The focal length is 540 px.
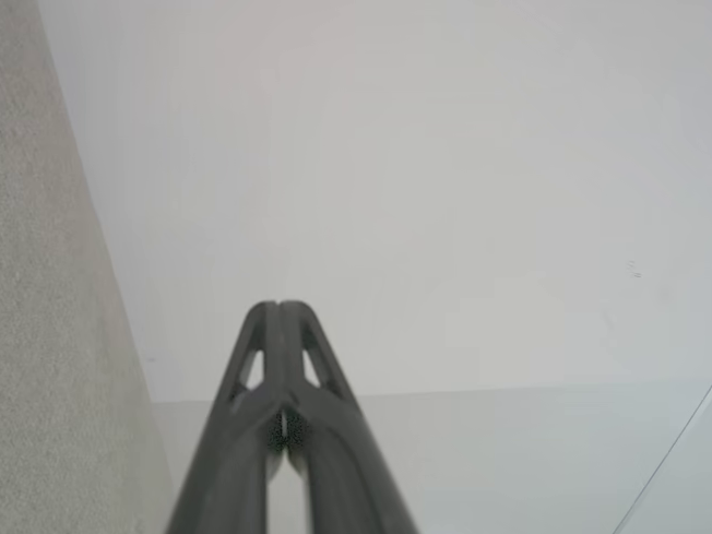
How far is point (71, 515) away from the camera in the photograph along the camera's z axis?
1.068 feet

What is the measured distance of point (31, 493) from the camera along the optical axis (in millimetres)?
272

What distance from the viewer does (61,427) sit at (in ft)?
1.029

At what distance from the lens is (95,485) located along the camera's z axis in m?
0.371

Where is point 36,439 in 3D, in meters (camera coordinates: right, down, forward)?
(-0.176, 0.096, 0.280)

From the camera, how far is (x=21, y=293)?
26.8 centimetres

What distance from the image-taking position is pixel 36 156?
29.7 cm

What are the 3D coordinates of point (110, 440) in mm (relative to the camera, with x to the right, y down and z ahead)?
(-196, 139, 413)

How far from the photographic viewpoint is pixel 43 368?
0.952 ft

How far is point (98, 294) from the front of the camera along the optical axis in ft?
1.325

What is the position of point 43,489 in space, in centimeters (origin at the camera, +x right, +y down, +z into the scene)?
(-17.7, 12.7, 28.8)

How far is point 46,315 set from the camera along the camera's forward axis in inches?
11.78

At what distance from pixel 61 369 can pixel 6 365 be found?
0.070 m
